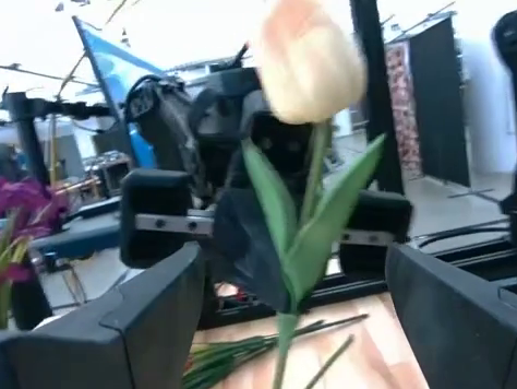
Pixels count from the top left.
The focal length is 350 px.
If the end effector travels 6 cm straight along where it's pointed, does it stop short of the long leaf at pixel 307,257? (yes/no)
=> No.
